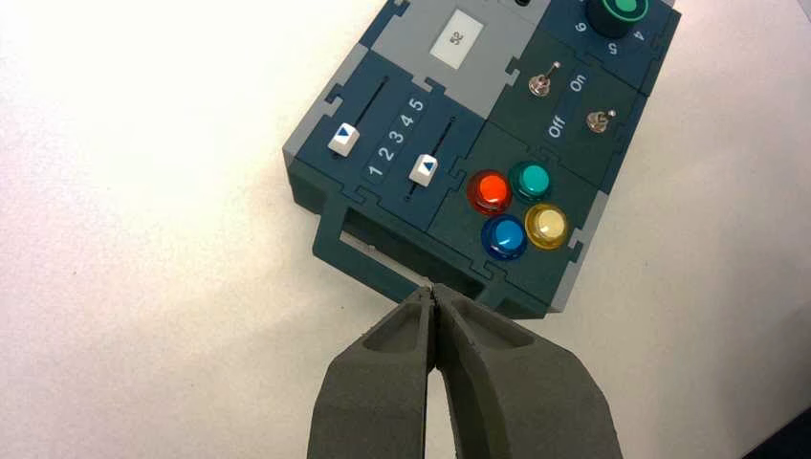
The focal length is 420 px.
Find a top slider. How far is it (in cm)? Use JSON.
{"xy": [342, 139], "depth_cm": 26.6}
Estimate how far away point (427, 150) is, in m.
0.292
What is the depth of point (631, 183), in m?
0.422
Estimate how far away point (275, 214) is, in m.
0.351
